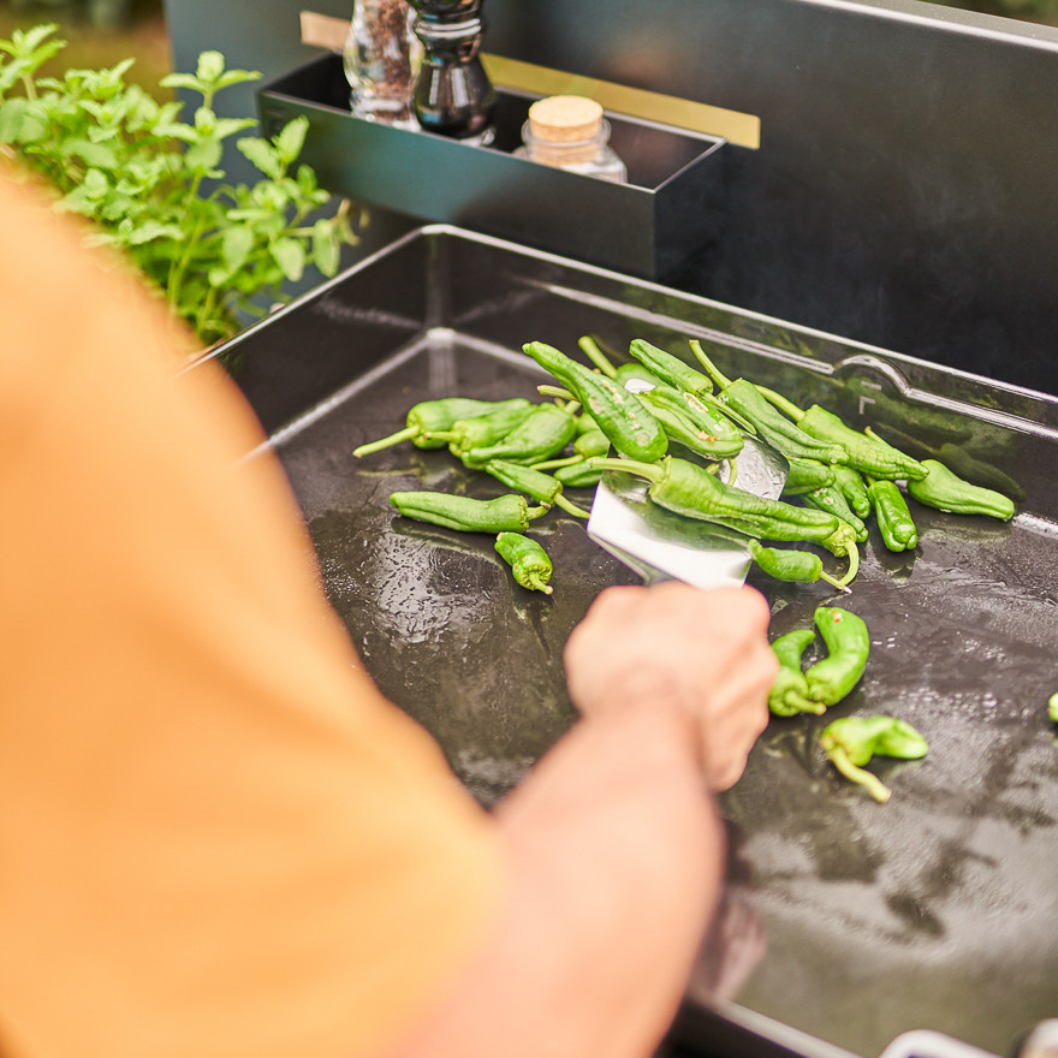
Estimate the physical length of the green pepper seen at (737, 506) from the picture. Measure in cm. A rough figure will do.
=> 14 cm
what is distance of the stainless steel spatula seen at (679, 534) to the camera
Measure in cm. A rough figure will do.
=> 85 cm
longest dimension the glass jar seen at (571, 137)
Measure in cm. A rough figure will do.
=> 6 cm
